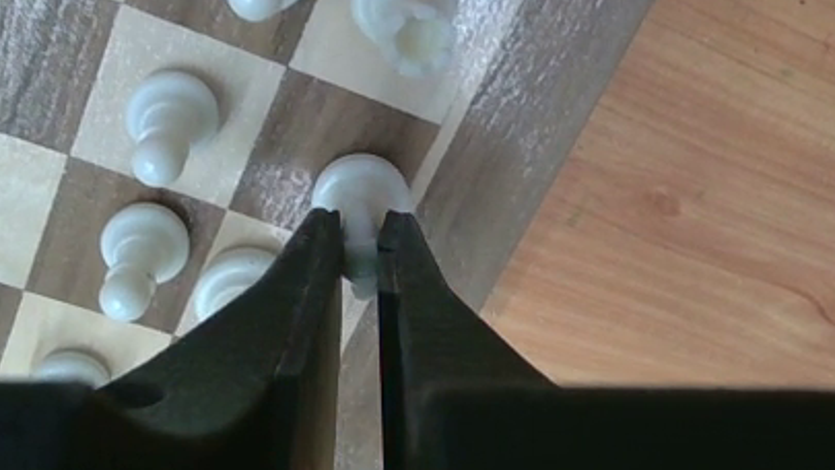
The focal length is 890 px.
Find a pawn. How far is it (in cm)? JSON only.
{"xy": [143, 240], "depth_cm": 15.9}
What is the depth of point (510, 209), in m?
0.17
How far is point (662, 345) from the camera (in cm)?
21.7
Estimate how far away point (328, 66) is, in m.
0.16
